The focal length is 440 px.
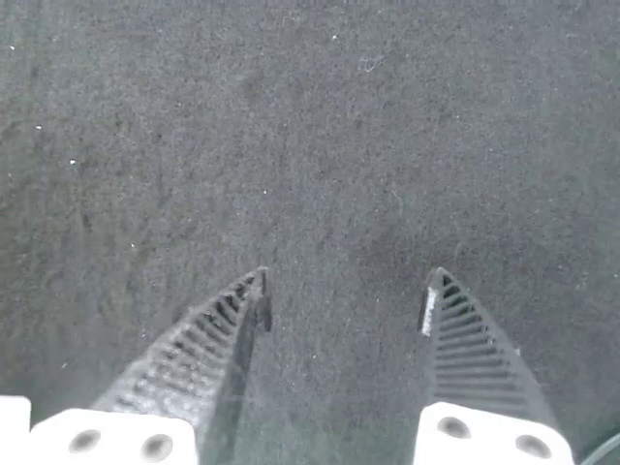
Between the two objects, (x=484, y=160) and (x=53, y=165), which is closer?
(x=484, y=160)

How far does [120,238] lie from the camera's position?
178 millimetres

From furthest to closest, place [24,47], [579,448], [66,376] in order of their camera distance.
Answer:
[24,47], [66,376], [579,448]

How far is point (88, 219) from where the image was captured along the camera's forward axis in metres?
0.181

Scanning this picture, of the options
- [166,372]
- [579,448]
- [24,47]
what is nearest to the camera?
[166,372]

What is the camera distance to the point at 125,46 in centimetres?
18.9

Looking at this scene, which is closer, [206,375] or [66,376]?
[206,375]

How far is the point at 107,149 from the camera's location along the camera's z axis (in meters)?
0.184

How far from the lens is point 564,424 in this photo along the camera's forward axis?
0.150 metres

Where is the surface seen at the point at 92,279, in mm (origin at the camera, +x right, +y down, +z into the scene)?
(-85, 21, 177)

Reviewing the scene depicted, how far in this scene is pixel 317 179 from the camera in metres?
0.172

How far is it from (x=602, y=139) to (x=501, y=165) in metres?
0.037

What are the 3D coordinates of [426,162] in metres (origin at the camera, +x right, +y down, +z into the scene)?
(0.046, -0.025, 0.168)

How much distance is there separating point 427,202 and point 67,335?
5.92 inches

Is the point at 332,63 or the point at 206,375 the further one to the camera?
the point at 332,63

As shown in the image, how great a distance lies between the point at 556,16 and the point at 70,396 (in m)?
0.239

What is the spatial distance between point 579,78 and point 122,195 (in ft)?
0.600

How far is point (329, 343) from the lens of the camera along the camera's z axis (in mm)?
163

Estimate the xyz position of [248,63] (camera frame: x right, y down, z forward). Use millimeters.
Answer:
(-23, -67, 181)

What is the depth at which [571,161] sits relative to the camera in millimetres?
162

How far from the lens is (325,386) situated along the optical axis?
16.2cm

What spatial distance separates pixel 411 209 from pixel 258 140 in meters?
0.066

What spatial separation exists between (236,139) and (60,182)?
7.6cm
